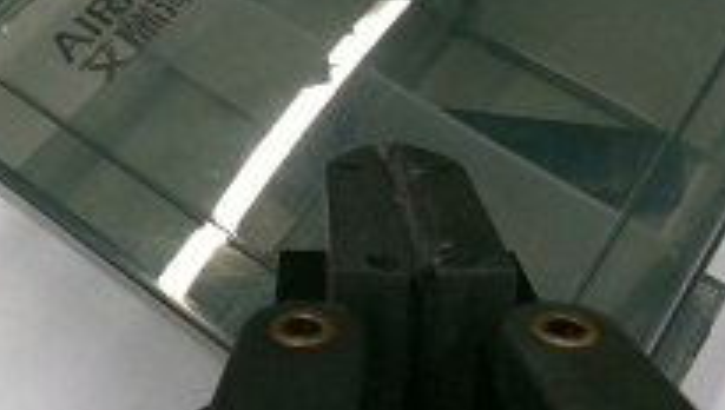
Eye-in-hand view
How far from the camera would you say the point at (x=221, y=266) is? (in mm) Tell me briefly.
It's about 111 mm away.

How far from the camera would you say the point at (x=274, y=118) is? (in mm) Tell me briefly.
It's about 127 mm away.

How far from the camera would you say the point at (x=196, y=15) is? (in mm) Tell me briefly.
It's about 137 mm away.

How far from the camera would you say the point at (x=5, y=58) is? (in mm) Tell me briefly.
It's about 133 mm away.

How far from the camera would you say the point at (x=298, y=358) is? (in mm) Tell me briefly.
It's about 68 mm away.

